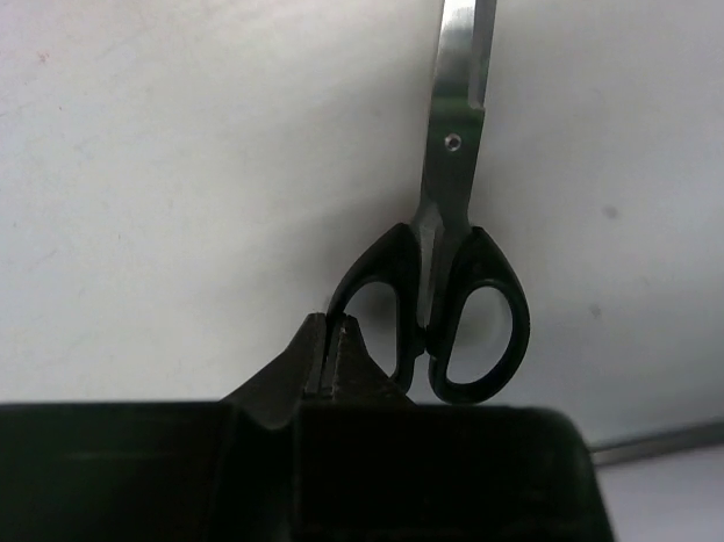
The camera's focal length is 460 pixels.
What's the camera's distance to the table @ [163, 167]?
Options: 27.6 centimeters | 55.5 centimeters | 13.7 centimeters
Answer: 13.7 centimeters
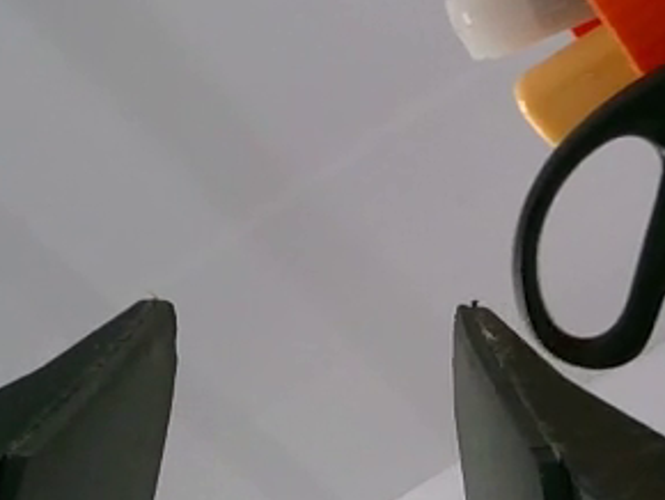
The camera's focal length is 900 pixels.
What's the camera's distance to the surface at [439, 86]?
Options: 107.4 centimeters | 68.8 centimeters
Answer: 68.8 centimeters
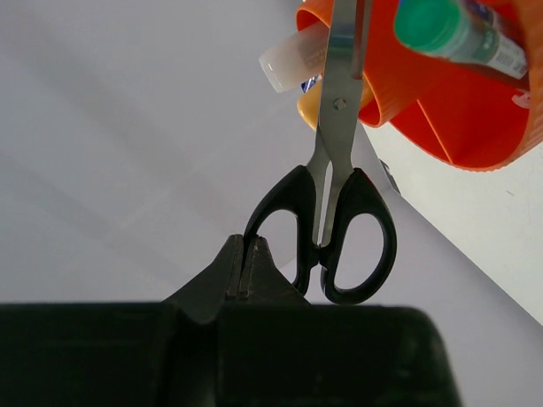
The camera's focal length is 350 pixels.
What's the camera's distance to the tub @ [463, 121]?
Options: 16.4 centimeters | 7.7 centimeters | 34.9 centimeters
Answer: 16.4 centimeters
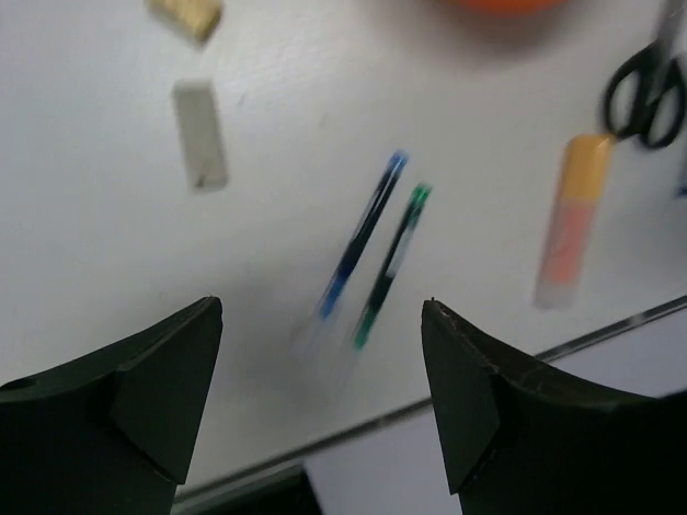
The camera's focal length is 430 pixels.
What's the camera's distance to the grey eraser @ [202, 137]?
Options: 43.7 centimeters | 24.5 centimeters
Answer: 24.5 centimeters
